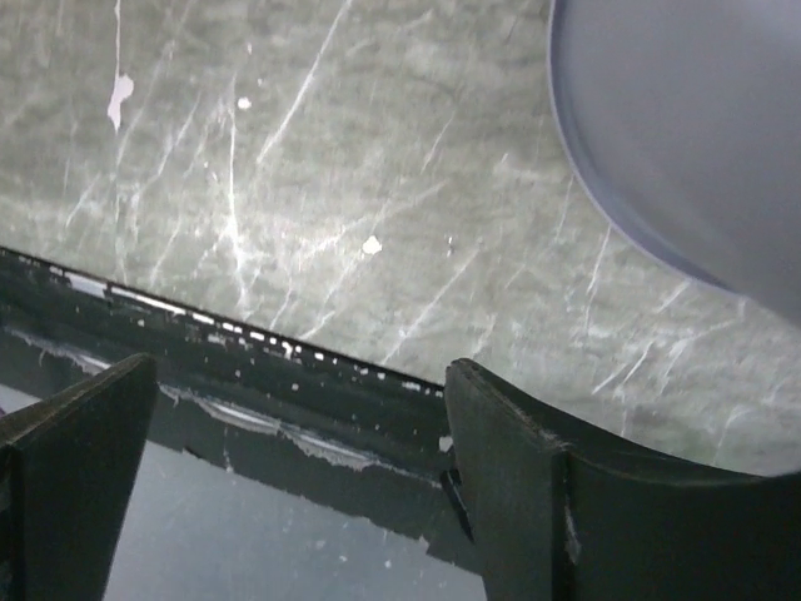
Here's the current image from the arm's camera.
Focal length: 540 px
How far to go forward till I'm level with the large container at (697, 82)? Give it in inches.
5.7 in

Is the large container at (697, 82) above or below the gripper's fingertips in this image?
above

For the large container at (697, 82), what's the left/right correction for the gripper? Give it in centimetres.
right: 17.0 cm

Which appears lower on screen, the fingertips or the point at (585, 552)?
the point at (585, 552)

